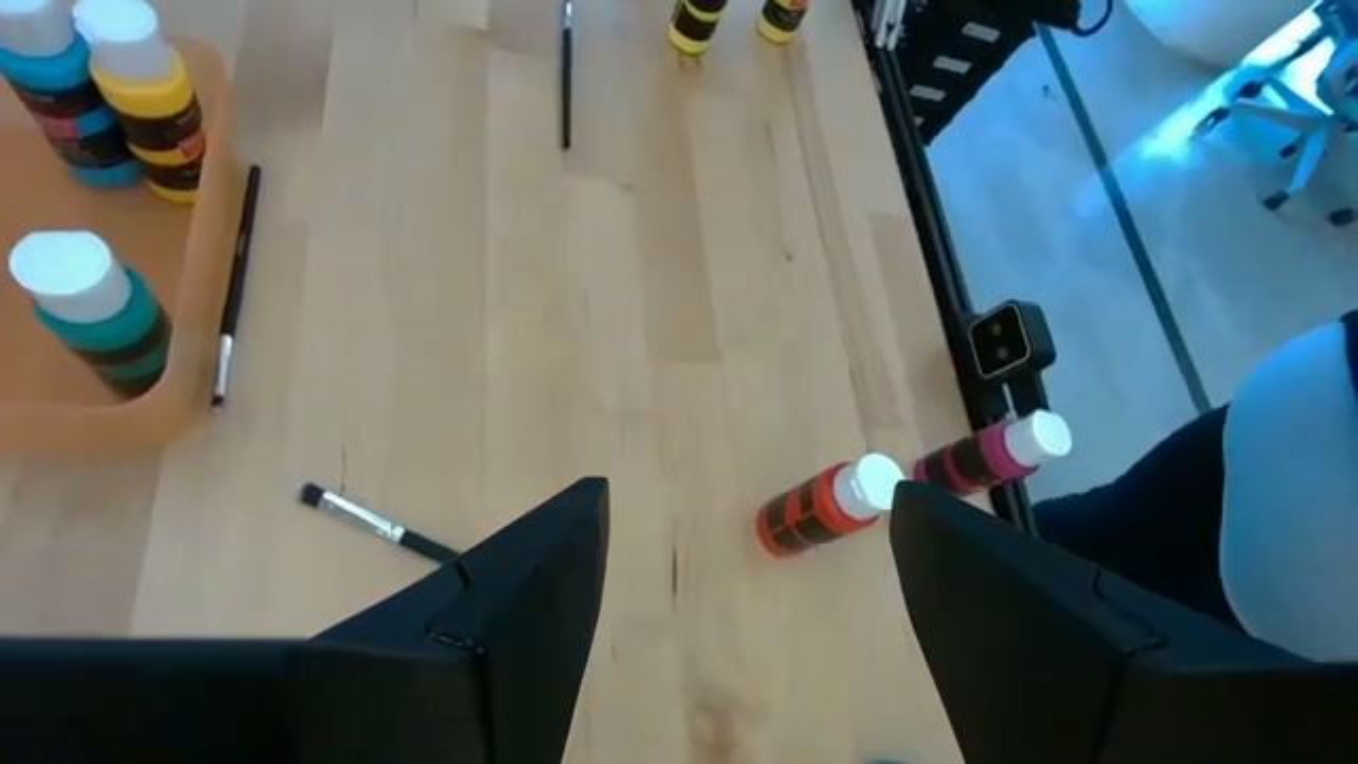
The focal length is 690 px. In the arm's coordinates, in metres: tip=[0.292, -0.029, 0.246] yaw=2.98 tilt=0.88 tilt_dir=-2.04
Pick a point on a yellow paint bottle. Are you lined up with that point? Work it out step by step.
Yellow paint bottle: pixel (138, 73)
Going straight down, the gripper lands at: (525, 661)
Offset right in the image ≈ -0.192 m
Offset up in the image ≈ 0.211 m
Image right, in the arm's axes = (cos(yaw), sin(yaw)) = (cos(2.98), sin(2.98)) = (-0.987, 0.161)
Image up, in the arm's axes = (-sin(yaw), cos(yaw)) = (-0.161, -0.987)
Move = offset right × image right + offset up × image up = -0.192 × (-0.987, 0.161) + 0.211 × (-0.161, -0.987) = (0.156, -0.239) m
New position = tip + move = (0.292, -0.029) + (0.156, -0.239) = (0.448, -0.268) m
Distance to move = √(0.156² + (-0.239)²) = 0.285 m
Lined up (within 0.02 m)? 0.285 ≥ 0.02, so no
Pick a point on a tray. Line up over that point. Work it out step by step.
Tray: pixel (64, 417)
Going straight down, the gripper lands at: (525, 661)
Offset right in the image ≈ -0.181 m
Offset up in the image ≈ 0.070 m
Image right, in the arm's axes = (cos(yaw), sin(yaw)) = (cos(2.98), sin(2.98)) = (-0.987, 0.161)
Image up, in the arm's axes = (-sin(yaw), cos(yaw)) = (-0.161, -0.987)
Move = offset right × image right + offset up × image up = -0.181 × (-0.987, 0.161) + 0.070 × (-0.161, -0.987) = (0.167, -0.098) m
New position = tip + move = (0.292, -0.029) + (0.167, -0.098) = (0.459, -0.127) m
Distance to move = √(0.167² + (-0.098)²) = 0.194 m
Lined up before the move (within 0.02 m)? 0.194 ≥ 0.02, so no
